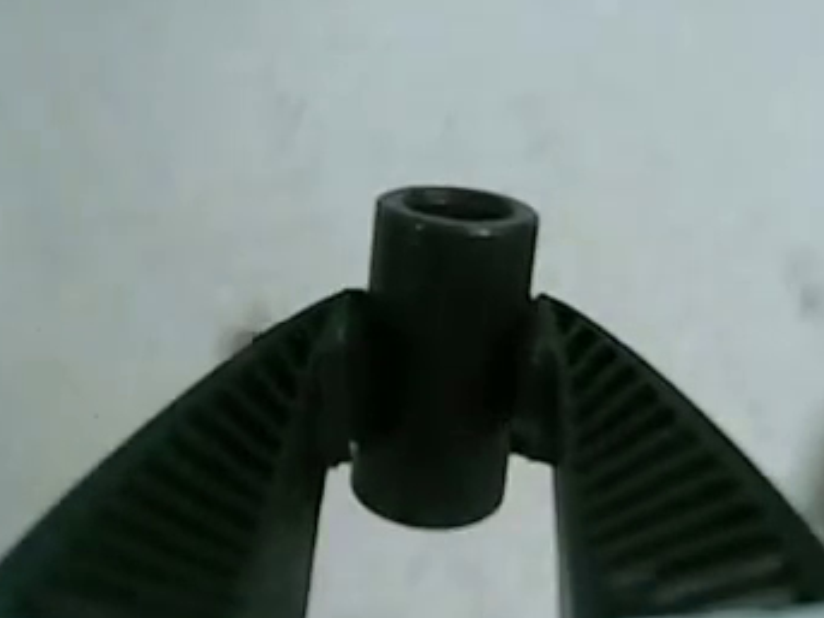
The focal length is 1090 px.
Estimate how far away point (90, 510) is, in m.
0.095
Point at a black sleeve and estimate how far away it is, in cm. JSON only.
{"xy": [450, 340], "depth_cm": 13.1}
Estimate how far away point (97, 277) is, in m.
0.300
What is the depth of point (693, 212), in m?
0.298
